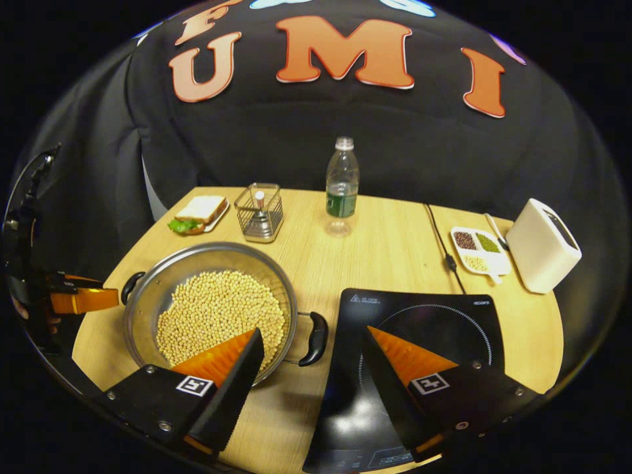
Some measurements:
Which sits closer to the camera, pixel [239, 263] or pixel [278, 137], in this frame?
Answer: pixel [239, 263]
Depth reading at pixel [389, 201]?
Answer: ~0.595 m
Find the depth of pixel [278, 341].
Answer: ~0.250 m
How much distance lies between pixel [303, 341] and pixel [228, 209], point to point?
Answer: ~0.463 m
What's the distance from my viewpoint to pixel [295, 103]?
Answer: ~0.409 m
